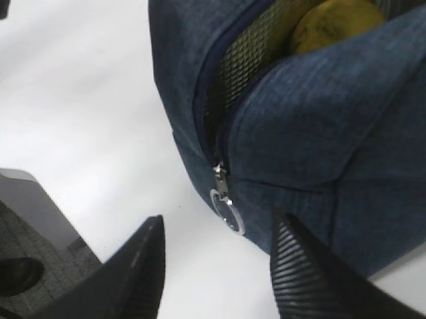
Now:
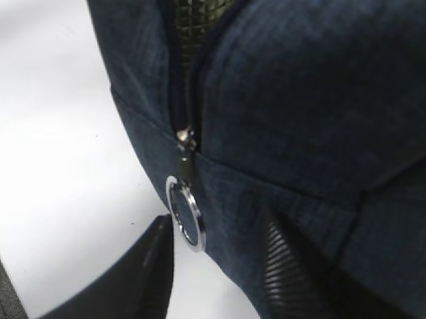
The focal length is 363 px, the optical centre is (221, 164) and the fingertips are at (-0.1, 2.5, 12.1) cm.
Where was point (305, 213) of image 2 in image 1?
[304, 203]
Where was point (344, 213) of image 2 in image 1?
[327, 196]
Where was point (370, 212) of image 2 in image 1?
[342, 192]
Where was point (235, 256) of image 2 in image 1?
[267, 234]
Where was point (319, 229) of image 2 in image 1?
[315, 210]
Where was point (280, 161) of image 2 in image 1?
[279, 173]
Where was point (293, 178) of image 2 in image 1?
[289, 182]
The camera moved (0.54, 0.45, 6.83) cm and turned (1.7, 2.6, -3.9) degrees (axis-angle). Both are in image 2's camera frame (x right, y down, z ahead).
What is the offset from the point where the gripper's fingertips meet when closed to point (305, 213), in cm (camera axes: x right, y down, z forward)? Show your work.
Same point in image 1: (304, 203)
Lens distortion: small
With the camera's turn undone = (304, 203) rotated by (-1.7, -2.6, 3.9) degrees = (284, 218)
Disparity in x = 284 - 305 = -21 px
Pixels from centre = 284 - 221 = 63 px
Depth = (focal length * move right - pixels from centre * move ahead) / disparity = (363 * 0.54 - 63 * 6.83) / (-21) = (196.02 - 430.29) / (-21) = -234.27 / (-21) = 11.2 cm
Right of the camera = (x - centre x) * depth / focal length = (305 - 221) * 11.2 / 363 = 2.6 cm
Down from the camera = (y - centre y) * depth / focal length = (213 - 164) * 11.2 / 363 = 1.5 cm
Offset = (right, down, depth) - fingertips = (2.6, 1.5, 11.2) - (-0.1, 2.5, 12.1) = (2.7, -1.0, -0.9) cm
Would closing now pinch that exact spot? maybe
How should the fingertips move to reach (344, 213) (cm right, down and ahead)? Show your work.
Same point in image 1: (327, 196)
Lens distortion: small
With the camera's turn undone = (327, 196) rotated by (-1.7, -2.6, 3.9) degrees = (307, 213)
Disparity in x = 307 - 344 = -37 px
Pixels from centre = 307 - 221 = 86 px
Depth = (focal length * move right - pixels from centre * move ahead) / disparity = (363 * 0.54 - 86 * 6.83) / (-37) = (196.02 - 587.38) / (-37) = -391.36 / (-37) = 10.6 cm
Right of the camera = (x - centre x) * depth / focal length = (344 - 221) * 10.6 / 363 = 3.6 cm
Down from the camera = (y - centre y) * depth / focal length = (213 - 164) * 10.6 / 363 = 1.4 cm
Offset = (right, down, depth) - fingertips = (3.6, 1.4, 10.6) - (-0.1, 2.5, 12.1) = (3.7, -1.1, -1.5) cm
Would closing now pinch that exact spot? maybe
